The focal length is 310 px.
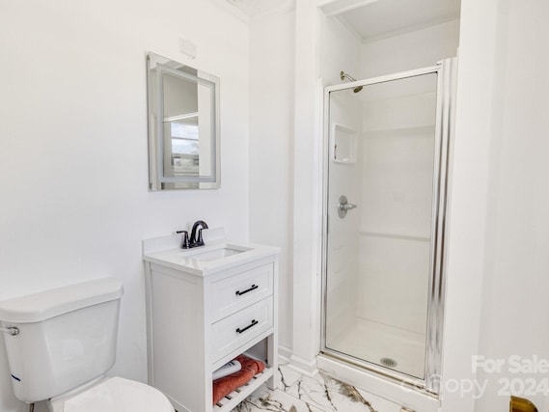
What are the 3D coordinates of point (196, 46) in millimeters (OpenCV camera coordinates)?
(-486, -985, 1876)

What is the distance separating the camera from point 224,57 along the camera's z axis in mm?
2070

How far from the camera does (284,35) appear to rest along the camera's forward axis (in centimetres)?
209

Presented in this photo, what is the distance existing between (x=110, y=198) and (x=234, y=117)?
1.05 m

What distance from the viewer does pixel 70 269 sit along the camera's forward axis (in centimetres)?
135

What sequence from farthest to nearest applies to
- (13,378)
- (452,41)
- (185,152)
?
(452,41)
(185,152)
(13,378)

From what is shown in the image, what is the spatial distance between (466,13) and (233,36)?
1387 millimetres

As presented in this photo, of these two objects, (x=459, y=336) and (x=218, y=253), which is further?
(x=218, y=253)

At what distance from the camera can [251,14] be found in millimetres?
2198

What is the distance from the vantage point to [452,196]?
1.55 meters

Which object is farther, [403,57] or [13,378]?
[403,57]

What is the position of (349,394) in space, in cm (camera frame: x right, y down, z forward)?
(44, 112, 184)

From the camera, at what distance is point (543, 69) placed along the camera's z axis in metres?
1.37

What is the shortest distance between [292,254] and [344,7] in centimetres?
160

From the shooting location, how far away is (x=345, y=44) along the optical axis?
2295mm

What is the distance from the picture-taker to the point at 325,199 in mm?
2084

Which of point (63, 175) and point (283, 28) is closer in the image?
point (63, 175)

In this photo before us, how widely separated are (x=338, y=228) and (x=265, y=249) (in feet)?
2.16

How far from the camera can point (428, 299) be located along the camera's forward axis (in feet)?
6.06

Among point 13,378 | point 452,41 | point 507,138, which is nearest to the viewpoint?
point 13,378

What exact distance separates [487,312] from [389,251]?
89 cm

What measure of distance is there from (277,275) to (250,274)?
0.85 feet

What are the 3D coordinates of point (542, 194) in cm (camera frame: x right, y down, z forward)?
(117, -5, 139)
